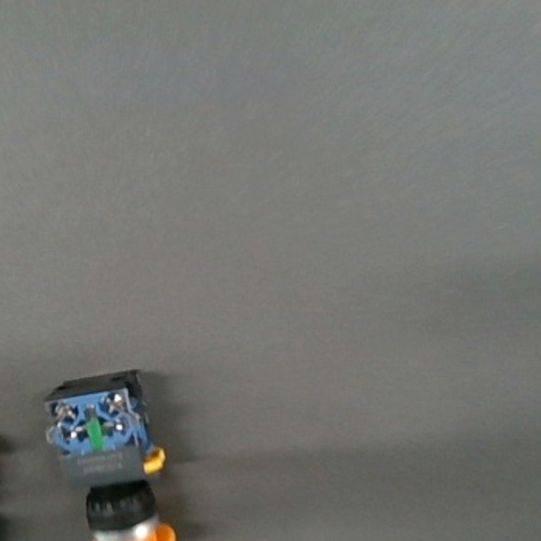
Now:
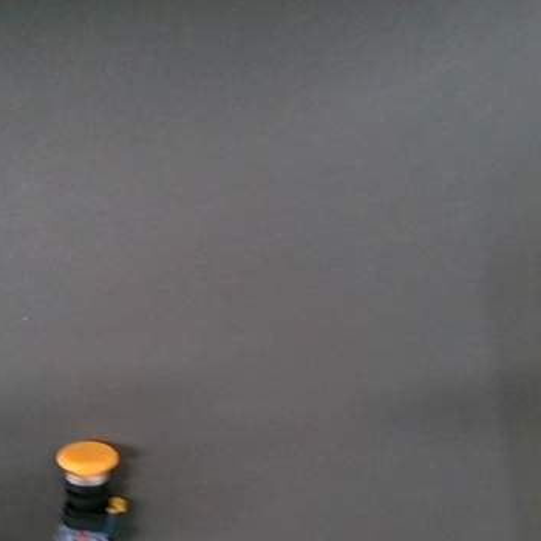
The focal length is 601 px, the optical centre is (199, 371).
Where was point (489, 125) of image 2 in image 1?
out of view
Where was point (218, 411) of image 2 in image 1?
[141, 392]
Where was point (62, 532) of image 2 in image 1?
out of view
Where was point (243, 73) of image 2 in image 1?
out of view
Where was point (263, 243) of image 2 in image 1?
[230, 121]
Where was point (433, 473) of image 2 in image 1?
[459, 508]
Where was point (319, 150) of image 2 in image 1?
out of view
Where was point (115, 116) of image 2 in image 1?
out of view
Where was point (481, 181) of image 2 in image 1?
out of view
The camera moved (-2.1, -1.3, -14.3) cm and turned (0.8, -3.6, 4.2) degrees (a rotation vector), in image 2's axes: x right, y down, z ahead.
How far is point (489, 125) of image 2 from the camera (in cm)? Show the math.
Same point in image 1: out of view, so can't triangulate
Estimated depth ≈ 33.8 cm
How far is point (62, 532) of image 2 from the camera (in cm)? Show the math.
Same point in image 1: out of view, so can't triangulate
Estimated depth ≈ 40.1 cm
